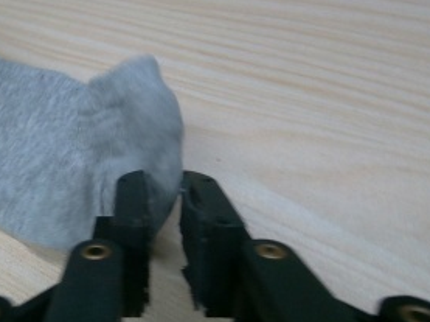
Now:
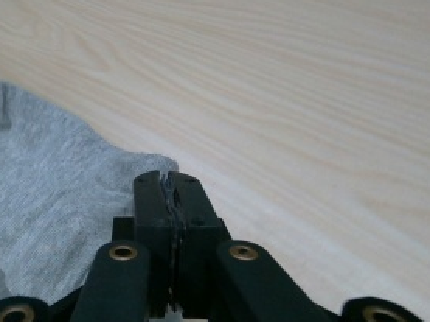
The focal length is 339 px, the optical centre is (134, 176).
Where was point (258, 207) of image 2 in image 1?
hidden
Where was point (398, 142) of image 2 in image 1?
[302, 86]
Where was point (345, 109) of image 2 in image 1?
[234, 55]
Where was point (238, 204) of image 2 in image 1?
hidden
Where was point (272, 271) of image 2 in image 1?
on the gripper
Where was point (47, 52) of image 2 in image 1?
out of view
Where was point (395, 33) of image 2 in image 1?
out of view
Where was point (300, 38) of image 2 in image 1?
out of view
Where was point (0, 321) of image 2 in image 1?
on the gripper
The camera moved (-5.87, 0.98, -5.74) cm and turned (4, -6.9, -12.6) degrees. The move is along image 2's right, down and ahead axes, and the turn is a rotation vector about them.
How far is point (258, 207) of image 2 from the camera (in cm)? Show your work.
Match in image 1: hidden, so can't triangulate
Depth ≈ 19.0 cm
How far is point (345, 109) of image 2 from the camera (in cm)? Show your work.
Match in image 1: (234, 55)
Lens distortion: small
Corrected for the turn = (234, 55) rotated by (-4, 6.9, 12.6) degrees = (300, 105)
Shift in x = 300 - 345 = -45 px
Pixels from centre = 300 - 134 = 166 px
Depth = (focal length × move right - pixels from centre × move ahead) / shift = (339 × (-5.87) - 166 × (-5.74)) / (-45) = (-1989.93 - (-952.84)) / (-45) = -1037.09 / (-45) = 23.0 cm
